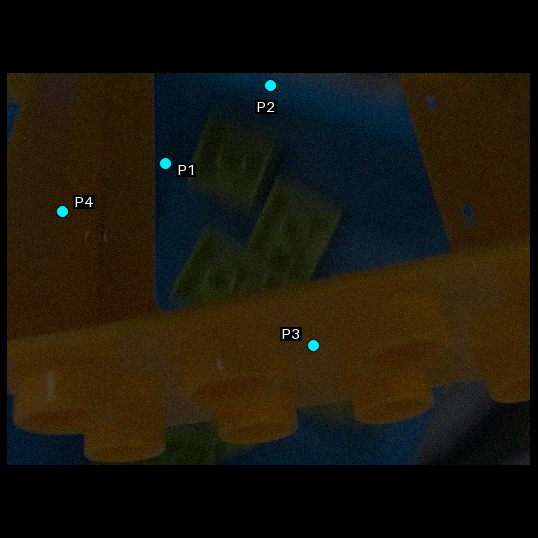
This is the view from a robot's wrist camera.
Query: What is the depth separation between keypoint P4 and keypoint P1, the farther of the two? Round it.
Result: around 9 inches
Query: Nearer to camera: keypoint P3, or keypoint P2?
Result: keypoint P3
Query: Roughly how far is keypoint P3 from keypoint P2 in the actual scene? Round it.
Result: around 7 inches
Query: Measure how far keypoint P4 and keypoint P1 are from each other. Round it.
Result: around 9 inches
